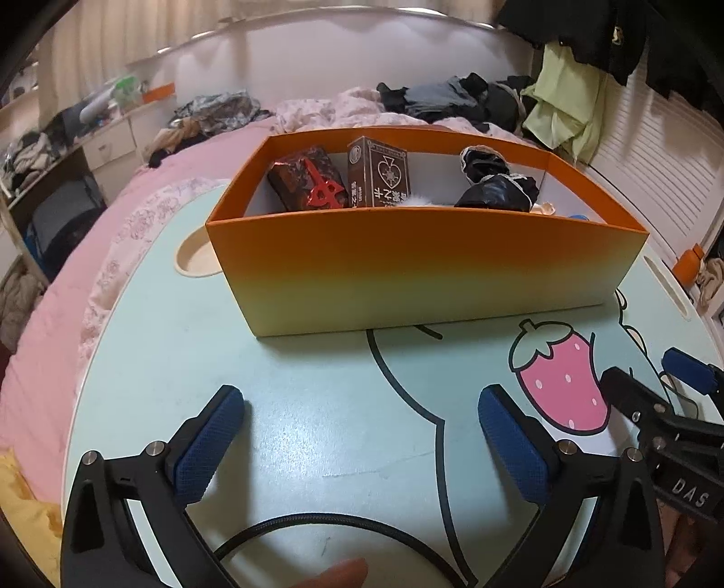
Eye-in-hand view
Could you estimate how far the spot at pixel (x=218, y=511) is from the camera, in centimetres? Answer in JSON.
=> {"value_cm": 7.8}
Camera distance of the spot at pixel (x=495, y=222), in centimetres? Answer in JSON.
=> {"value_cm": 9.2}
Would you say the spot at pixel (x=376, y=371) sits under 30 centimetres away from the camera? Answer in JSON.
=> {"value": true}
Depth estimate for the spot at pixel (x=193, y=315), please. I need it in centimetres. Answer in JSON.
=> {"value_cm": 14.4}
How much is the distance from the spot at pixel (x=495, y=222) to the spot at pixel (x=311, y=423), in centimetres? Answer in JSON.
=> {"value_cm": 10.7}
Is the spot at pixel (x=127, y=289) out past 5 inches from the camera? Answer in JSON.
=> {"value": true}
